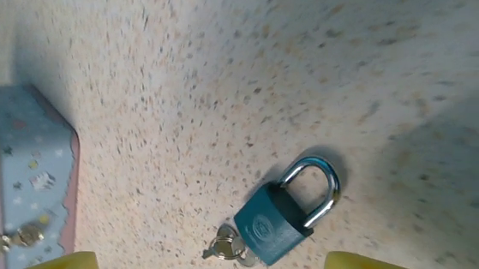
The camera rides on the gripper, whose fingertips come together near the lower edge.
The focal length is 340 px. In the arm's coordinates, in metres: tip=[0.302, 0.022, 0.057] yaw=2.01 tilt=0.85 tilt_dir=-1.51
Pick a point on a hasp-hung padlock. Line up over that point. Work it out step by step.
Hasp-hung padlock: pixel (272, 224)
Going straight down, the gripper lands at: (289, 227)
Error right in the image ≈ -0.007 m
Error up in the image ≈ 0.000 m
Image right, in the arm's axes = (cos(yaw), sin(yaw)) = (cos(2.01), sin(2.01)) = (-0.425, 0.905)
Image up, in the arm's axes = (-sin(yaw), cos(yaw)) = (-0.905, -0.425)
Move = error right · image right + error up · image up = -0.007 · (-0.425, 0.905) + 0.000 · (-0.905, -0.425) = (0.003, -0.006) m
Target = tip + move = (0.302, 0.022) + (0.003, -0.006) = (0.305, 0.016) m
Distance to move = √(0.003² + (-0.006)²) = 0.007 m
Already lined up (within 0.02 m)? 0.007 < 0.02, so yes
